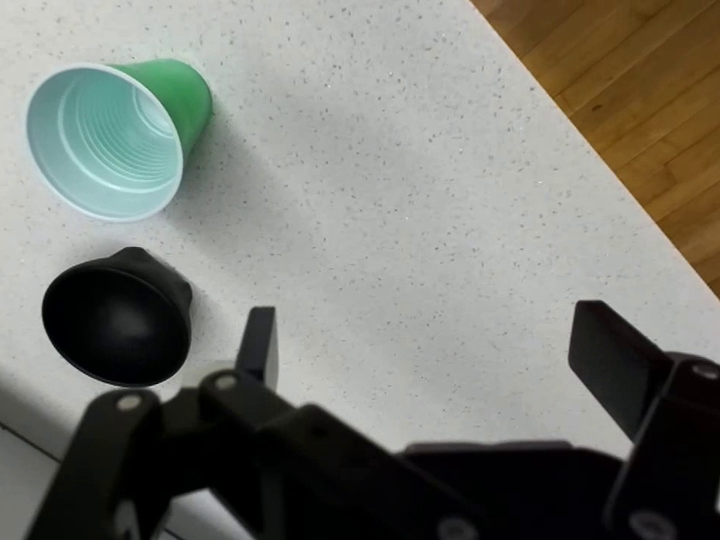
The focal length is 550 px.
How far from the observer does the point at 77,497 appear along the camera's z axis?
82 millimetres

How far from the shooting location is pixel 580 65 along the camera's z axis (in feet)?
3.82

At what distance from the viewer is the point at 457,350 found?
49.7 cm

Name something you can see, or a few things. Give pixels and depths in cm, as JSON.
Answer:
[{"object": "speckled white counter", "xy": [406, 224], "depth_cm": 43.9}, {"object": "black footed bowl", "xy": [121, 317], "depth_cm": 47.0}]

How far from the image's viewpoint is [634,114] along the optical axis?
1.21m

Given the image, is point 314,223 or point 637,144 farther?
point 637,144

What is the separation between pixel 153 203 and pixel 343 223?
16.3 cm

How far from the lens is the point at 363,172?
0.42 meters

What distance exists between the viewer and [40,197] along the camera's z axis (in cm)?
44.4

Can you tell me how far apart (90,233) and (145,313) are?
83mm

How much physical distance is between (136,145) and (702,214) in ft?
4.32

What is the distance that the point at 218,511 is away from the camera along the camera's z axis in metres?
0.63

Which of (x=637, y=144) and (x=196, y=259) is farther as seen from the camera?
(x=637, y=144)

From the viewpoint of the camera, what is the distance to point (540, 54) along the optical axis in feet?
3.80

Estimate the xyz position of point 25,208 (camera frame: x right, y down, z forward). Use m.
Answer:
(-0.284, -0.052, 0.449)

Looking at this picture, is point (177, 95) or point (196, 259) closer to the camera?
point (177, 95)

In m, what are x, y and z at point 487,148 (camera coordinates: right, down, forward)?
(0.091, -0.088, 0.406)

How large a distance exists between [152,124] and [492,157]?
0.25m
